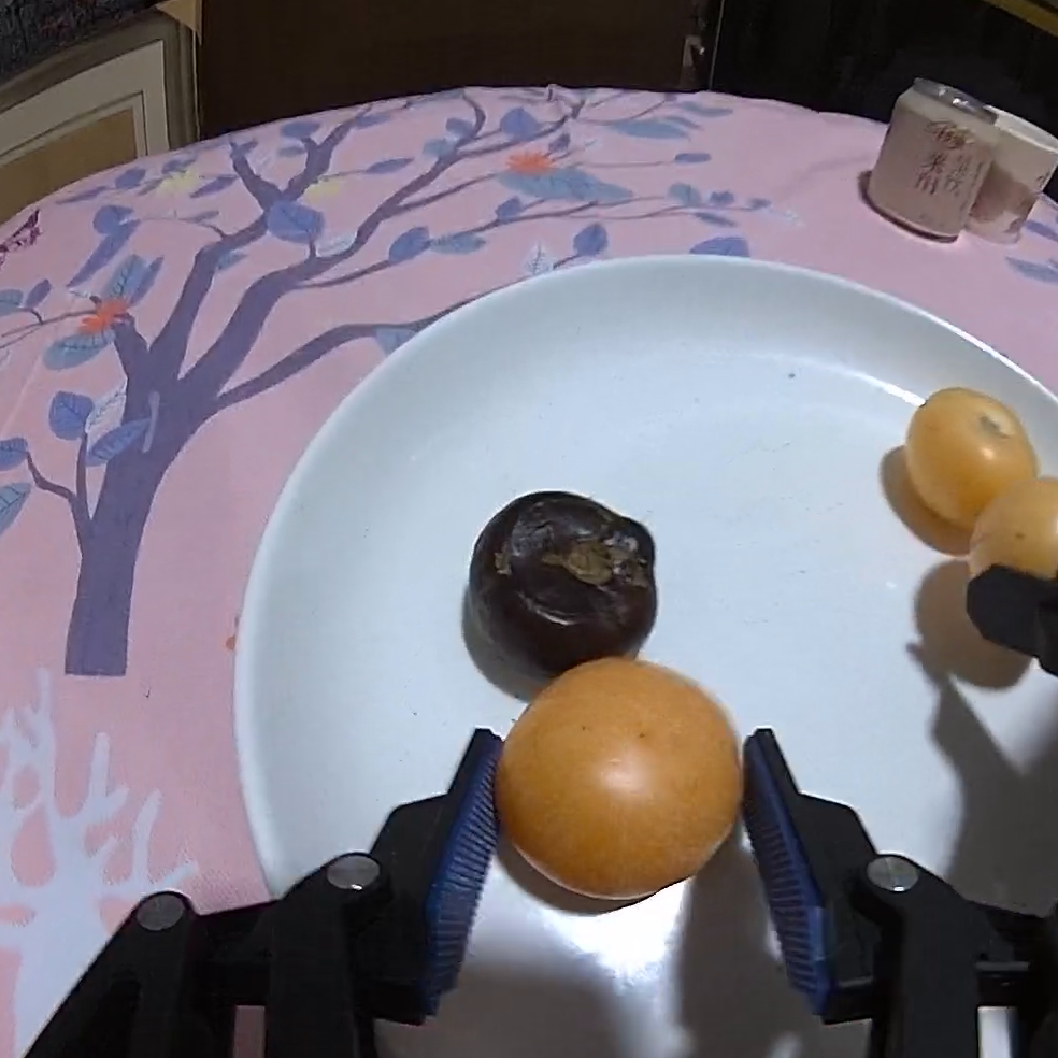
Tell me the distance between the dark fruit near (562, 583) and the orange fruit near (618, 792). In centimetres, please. approx 4.6 centimetres
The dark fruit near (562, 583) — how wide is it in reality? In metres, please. About 0.039 metres, judging by the image.
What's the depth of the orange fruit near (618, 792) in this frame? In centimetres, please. That's 9.8 centimetres.
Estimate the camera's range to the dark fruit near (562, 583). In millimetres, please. Roughly 129 millimetres from the viewpoint.
